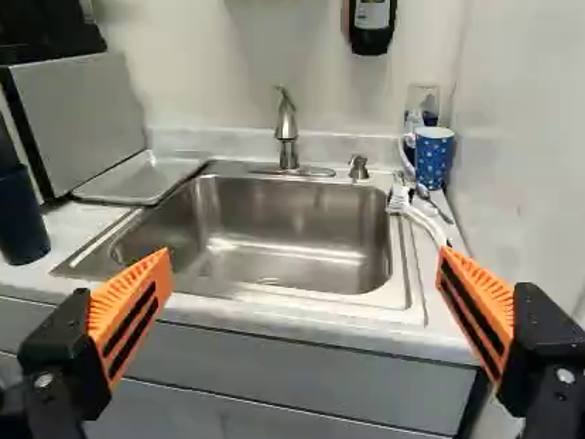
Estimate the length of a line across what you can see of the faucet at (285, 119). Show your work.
True span ~ 22.3 cm
Edges: (284, 87), (287, 169)
Span in pixels = sqrt((287 - 284)**2 + (169 - 87)**2) = 82 px
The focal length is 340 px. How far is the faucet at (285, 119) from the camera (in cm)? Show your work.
Distance = focal length * true span / span in pixels = 340 * 22.3 / 82 = 92.5 cm
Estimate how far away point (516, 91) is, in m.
0.460
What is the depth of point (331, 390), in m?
0.521
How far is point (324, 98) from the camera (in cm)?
96.6
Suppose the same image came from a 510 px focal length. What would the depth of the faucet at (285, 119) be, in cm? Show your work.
Distance = focal length * true span / span in pixels = 510 * 22.3 / 82 = 138.7 cm
